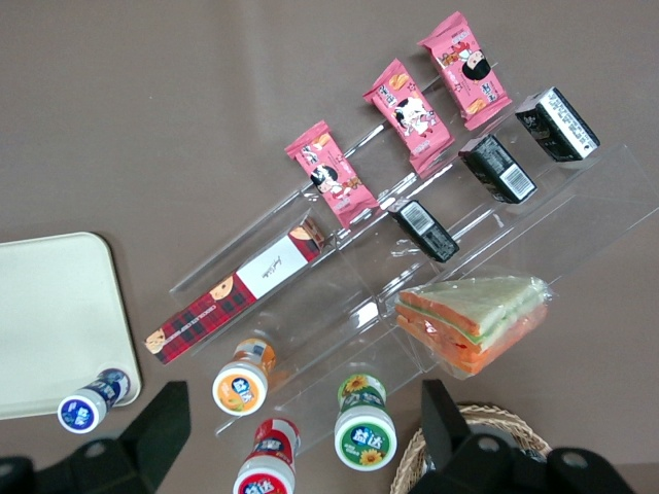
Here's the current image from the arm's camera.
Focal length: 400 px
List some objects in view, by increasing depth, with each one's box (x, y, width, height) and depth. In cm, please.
1. wrapped sandwich: [395, 276, 155, 102]; 30.4 cm
2. small black box: [516, 87, 84, 75]; 38.2 cm
3. small black box: [458, 135, 78, 69]; 38.8 cm
4. small black box: [387, 199, 72, 63]; 40.3 cm
5. pink snack packet: [418, 12, 94, 118]; 44.5 cm
6. red plaid cookie box: [144, 217, 180, 147]; 45.3 cm
7. pink snack packet: [363, 60, 91, 113]; 45.4 cm
8. pink snack packet: [285, 121, 94, 109]; 47.3 cm
9. wicker basket: [390, 404, 161, 90]; 54.1 cm
10. white tray: [0, 233, 141, 186]; 58.6 cm

